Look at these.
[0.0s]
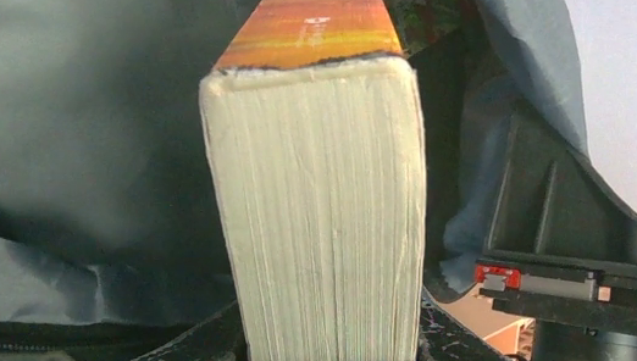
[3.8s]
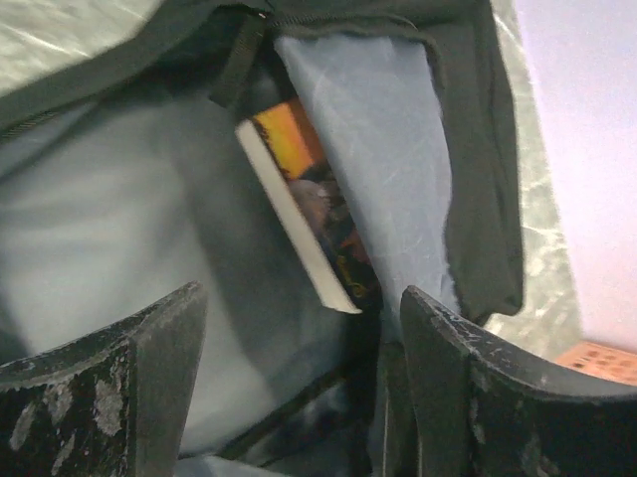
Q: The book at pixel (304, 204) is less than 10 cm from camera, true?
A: No
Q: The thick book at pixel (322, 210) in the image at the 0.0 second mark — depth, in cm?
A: 6.7 cm
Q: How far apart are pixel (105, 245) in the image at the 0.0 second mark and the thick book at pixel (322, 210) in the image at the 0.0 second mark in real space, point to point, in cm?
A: 25.3 cm
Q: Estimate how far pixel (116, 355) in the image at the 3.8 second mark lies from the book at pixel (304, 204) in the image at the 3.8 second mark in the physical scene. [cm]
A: 16.8 cm
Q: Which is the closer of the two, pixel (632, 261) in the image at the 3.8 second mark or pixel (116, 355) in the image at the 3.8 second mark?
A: Pixel (116, 355) in the image at the 3.8 second mark
